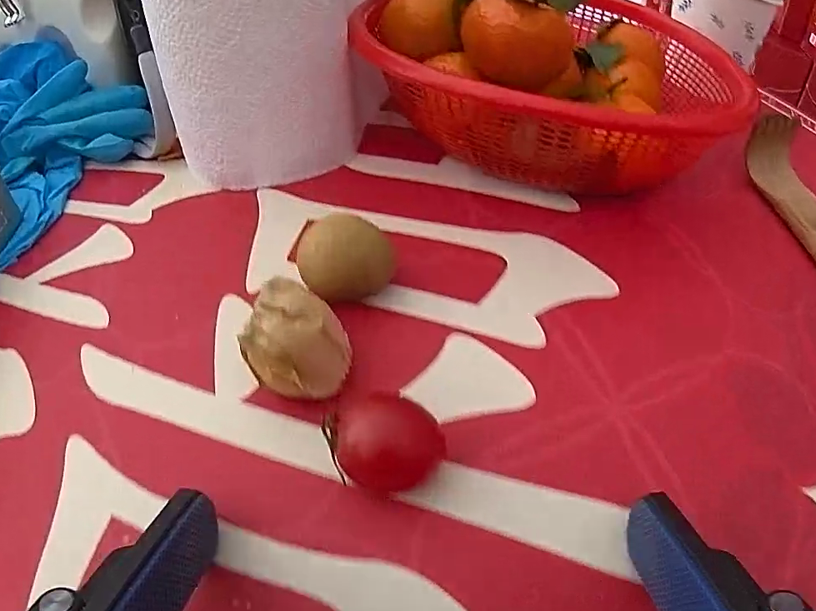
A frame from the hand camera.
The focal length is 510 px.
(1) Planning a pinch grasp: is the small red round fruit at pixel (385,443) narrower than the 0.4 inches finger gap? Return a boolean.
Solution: false
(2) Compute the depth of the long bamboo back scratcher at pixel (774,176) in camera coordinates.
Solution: about 7.5 inches
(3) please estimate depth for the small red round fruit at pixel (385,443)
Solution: about 4.2 inches
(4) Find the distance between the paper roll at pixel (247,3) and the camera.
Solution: about 5.0 inches
